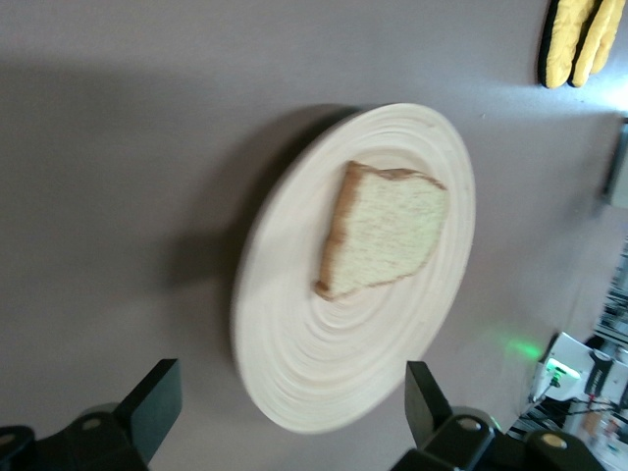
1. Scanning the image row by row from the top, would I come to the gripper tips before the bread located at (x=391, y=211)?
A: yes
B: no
B
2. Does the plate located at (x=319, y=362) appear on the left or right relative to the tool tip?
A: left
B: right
B
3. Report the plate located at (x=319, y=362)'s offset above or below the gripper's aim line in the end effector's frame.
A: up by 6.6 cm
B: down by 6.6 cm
B
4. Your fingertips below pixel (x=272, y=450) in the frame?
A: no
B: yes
A
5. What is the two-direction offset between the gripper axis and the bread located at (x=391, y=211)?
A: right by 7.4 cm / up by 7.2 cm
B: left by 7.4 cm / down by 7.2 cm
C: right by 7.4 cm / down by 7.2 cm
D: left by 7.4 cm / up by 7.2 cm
A
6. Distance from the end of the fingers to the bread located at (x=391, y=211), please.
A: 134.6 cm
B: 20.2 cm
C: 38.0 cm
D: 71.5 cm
B
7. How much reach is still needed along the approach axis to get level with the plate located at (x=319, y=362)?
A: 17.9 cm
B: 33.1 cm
A
